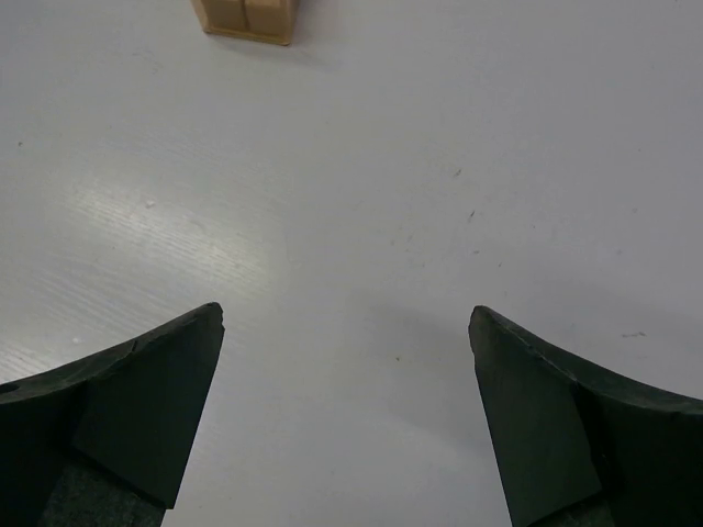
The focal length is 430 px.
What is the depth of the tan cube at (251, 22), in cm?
35.1
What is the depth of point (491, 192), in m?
0.34
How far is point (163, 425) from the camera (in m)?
0.11
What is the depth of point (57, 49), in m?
0.34
